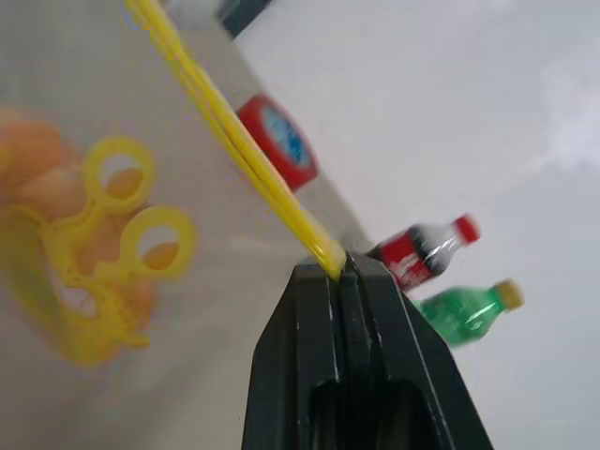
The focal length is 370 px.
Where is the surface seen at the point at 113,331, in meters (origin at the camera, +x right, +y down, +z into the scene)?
(-0.084, 0.050, 0.171)

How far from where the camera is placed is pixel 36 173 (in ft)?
0.59

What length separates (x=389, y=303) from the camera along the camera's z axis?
0.07 metres

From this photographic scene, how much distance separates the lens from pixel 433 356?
61mm

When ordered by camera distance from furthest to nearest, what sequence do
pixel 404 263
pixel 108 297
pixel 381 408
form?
1. pixel 404 263
2. pixel 108 297
3. pixel 381 408

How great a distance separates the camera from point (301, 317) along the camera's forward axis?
0.218 ft

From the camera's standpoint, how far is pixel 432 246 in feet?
1.25

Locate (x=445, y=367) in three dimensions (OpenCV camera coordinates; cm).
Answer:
(2.5, 2.4, 6.0)

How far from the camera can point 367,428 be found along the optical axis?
0.06 meters

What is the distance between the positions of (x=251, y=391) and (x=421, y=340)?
0.098ft

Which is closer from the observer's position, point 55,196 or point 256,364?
point 256,364

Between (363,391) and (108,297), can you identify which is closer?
(363,391)

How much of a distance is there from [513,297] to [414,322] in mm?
368

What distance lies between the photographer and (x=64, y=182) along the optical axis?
0.618ft

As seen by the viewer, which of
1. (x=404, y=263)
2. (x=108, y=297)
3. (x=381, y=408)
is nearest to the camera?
(x=381, y=408)

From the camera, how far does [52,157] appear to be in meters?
0.19

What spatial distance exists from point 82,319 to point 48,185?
0.07 metres

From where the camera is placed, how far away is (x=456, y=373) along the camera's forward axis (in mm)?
60

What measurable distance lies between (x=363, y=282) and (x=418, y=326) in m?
0.01

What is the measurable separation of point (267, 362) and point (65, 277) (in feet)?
0.47

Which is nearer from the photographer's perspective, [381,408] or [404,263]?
[381,408]

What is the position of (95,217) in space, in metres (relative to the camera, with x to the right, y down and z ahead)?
(-0.103, -0.004, 0.190)

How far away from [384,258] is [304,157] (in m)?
0.15
